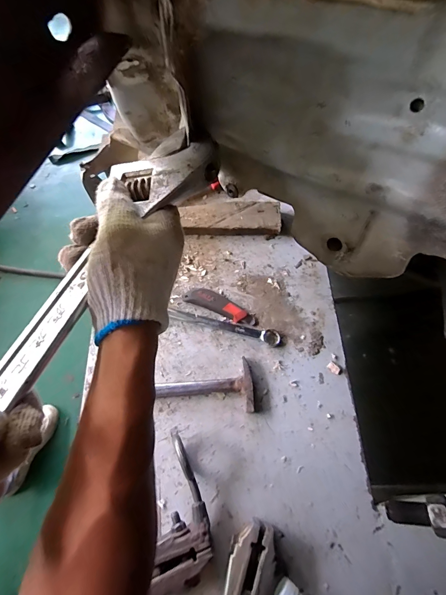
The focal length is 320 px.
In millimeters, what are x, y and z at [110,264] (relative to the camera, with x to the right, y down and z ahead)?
(-78, -23, 213)

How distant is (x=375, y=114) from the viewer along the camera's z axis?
0.223 meters

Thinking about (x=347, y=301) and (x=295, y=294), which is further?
(x=347, y=301)

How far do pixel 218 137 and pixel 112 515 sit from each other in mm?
321

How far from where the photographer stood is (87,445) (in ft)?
0.697

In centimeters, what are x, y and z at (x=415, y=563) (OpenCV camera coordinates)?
(29.1, 40.6, 50.0)

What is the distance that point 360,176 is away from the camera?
0.829ft

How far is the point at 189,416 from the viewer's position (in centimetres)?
56.3

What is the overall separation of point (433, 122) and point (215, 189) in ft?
1.957

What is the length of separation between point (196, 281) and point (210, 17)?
0.511m

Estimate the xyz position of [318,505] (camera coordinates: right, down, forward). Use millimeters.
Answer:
(150, 332, 515)

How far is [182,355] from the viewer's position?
60.8cm

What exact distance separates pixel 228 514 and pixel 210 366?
0.237 m

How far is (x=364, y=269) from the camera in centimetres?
28.9

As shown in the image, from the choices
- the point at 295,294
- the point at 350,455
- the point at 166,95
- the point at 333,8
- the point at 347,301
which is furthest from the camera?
the point at 347,301

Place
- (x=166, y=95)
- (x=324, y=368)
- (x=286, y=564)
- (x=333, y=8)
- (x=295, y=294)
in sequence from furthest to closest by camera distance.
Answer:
(x=295, y=294), (x=324, y=368), (x=286, y=564), (x=166, y=95), (x=333, y=8)

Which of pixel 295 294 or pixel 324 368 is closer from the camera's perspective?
pixel 324 368

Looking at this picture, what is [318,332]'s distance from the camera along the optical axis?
2.098 ft

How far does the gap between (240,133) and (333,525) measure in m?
0.569

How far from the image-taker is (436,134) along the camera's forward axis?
20.7cm

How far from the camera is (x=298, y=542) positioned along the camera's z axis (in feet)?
1.616

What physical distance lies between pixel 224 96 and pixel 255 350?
17.70 inches

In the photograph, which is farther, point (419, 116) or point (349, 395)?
point (349, 395)
